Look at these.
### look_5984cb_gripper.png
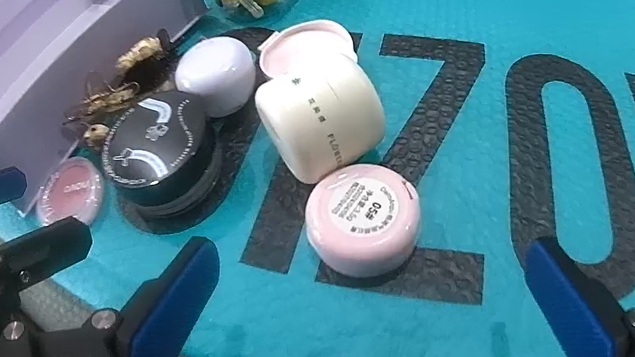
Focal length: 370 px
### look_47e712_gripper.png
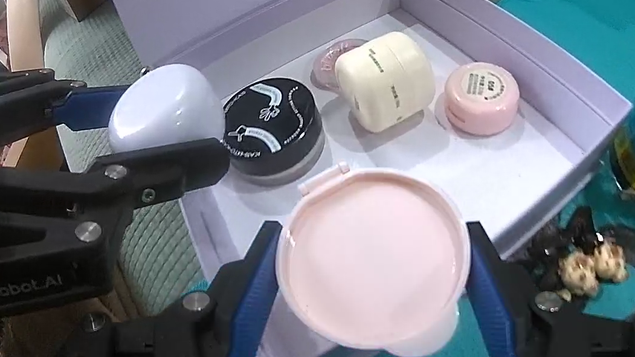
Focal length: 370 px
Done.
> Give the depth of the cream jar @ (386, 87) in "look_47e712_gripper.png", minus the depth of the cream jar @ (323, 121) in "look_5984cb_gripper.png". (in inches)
2.0
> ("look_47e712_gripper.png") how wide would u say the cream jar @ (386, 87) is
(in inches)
2.2
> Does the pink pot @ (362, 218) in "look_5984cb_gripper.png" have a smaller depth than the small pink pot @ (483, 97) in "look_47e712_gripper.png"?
Yes
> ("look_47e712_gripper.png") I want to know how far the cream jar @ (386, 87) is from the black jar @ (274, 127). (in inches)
2.9
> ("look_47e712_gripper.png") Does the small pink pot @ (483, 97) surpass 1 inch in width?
Yes
